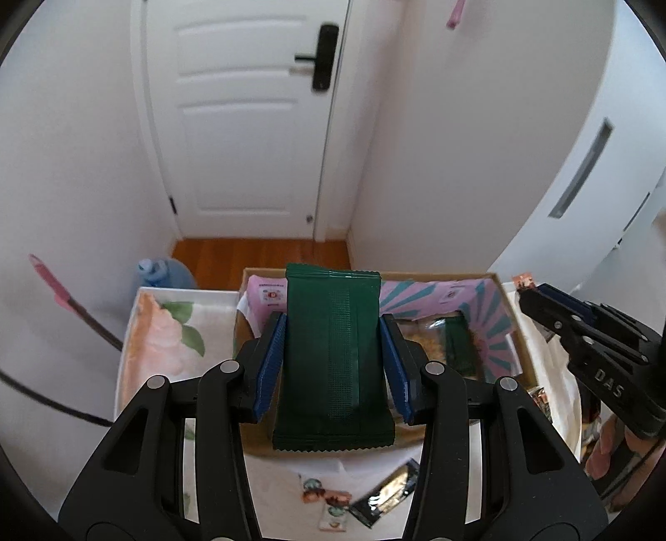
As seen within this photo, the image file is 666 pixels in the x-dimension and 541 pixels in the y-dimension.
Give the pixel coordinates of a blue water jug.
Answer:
(160, 273)

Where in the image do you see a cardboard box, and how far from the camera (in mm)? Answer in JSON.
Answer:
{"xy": [505, 300], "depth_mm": 271}

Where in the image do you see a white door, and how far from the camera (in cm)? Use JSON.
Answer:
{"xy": [249, 116], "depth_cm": 85.7}

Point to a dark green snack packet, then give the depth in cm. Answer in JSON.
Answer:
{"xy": [333, 357], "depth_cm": 10.6}

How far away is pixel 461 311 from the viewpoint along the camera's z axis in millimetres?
355

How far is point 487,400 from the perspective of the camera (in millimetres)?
60

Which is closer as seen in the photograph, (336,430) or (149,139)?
(336,430)

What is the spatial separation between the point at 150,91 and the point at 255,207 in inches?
30.20

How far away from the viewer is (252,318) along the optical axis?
0.24m

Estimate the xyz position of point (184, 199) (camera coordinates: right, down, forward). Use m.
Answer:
(-0.740, -0.267, 1.104)

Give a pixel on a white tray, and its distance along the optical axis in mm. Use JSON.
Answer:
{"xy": [137, 333], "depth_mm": 243}

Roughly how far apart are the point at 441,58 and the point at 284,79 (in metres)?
0.56

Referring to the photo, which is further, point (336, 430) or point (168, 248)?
point (168, 248)

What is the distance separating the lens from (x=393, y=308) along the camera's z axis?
31.4 cm

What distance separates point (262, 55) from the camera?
676mm

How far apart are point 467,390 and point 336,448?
2.25 inches

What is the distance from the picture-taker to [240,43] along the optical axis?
62.0 centimetres

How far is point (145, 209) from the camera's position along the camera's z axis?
0.92 m

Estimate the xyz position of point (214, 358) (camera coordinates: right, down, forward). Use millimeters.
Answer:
(-147, 130, 275)

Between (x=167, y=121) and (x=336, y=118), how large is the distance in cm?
70.1

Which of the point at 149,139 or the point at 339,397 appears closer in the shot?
the point at 339,397

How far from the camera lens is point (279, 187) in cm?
114.6
